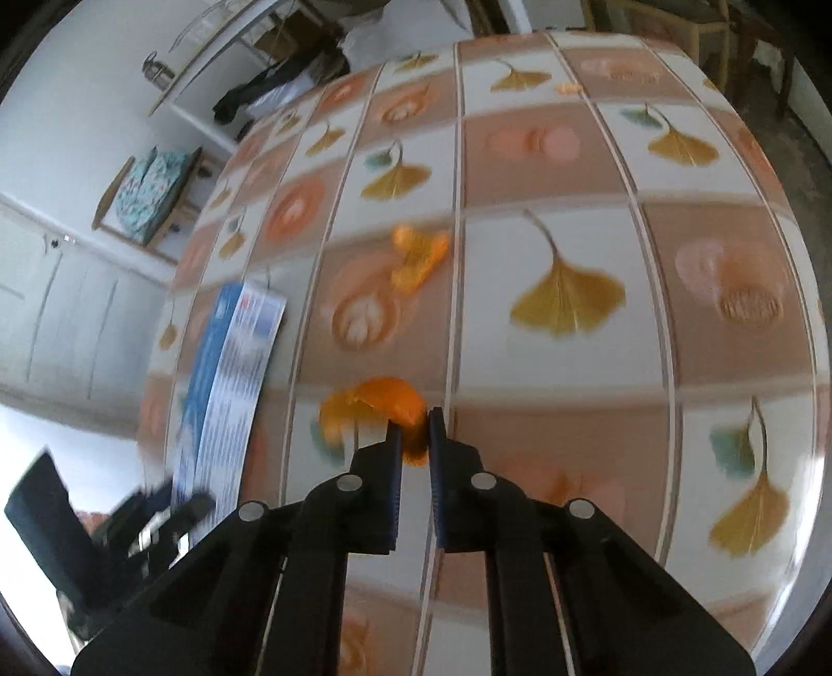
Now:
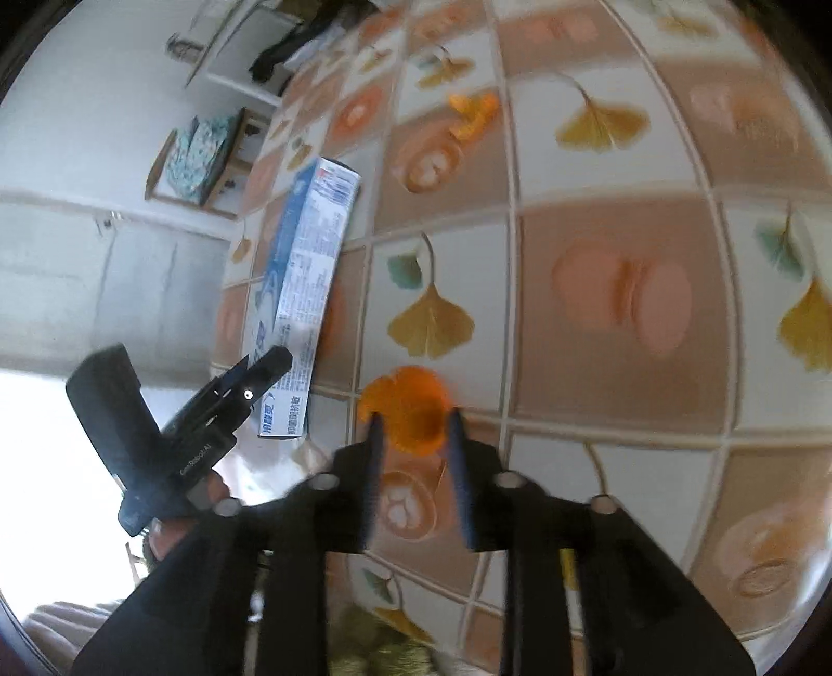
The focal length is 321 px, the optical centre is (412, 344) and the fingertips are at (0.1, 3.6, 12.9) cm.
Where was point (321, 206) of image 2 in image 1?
[243, 341]
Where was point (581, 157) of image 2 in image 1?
[535, 340]
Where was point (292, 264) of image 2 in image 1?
[212, 406]
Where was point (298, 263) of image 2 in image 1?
[218, 405]
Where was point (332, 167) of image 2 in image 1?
[256, 296]
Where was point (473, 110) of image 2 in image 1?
[419, 252]
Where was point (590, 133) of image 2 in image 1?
[552, 309]
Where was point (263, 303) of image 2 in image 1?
[184, 434]
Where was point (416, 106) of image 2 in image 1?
[357, 222]
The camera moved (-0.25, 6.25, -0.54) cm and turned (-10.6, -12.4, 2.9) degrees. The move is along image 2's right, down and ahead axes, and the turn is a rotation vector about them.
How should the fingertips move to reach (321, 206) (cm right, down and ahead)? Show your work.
Match in image 1: (243, 341)
Lens distortion: too large to triangulate
Depth ≈ 19.8 cm
Right of the camera ≈ -6.2 cm
Down from the camera ≈ -9.4 cm
From the fingertips = (right, down, depth) - fingertips = (-6.2, -9.4, 19.8) - (0.1, 3.6, 12.9) = (-6.3, -13.0, 6.9) cm
Is that point where the fingertips would close? no
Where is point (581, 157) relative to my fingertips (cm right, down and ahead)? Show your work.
Match in image 1: (535, 340)
Lens distortion: too large to triangulate
Depth ≈ 11.7 cm
Right of the camera ≈ 8.0 cm
Down from the camera ≈ -8.8 cm
From the fingertips = (right, down, depth) - fingertips = (8.0, -8.8, 11.7) - (0.1, 3.6, 12.9) = (7.9, -12.4, -1.2) cm
Is that point where the fingertips would close? no
